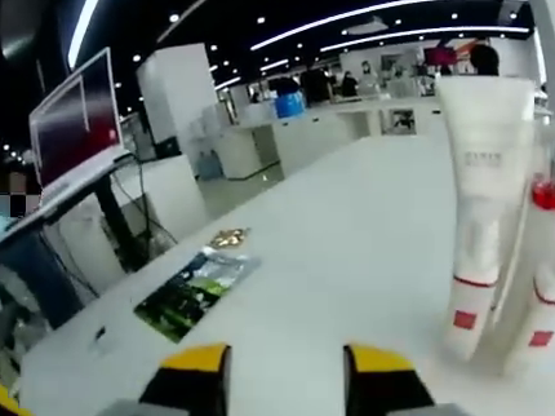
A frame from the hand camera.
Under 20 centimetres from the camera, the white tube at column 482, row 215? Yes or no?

Yes.

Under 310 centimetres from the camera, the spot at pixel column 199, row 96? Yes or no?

No.

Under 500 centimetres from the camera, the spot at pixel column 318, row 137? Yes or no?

Yes.

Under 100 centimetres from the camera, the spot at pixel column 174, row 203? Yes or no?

No.

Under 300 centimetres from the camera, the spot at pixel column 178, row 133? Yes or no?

No.

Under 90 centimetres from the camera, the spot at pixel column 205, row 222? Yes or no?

No.

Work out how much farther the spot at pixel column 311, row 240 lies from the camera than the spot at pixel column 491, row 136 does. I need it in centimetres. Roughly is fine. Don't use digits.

Twenty-six centimetres.

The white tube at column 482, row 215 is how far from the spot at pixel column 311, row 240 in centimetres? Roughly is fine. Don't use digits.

Twenty-six centimetres.

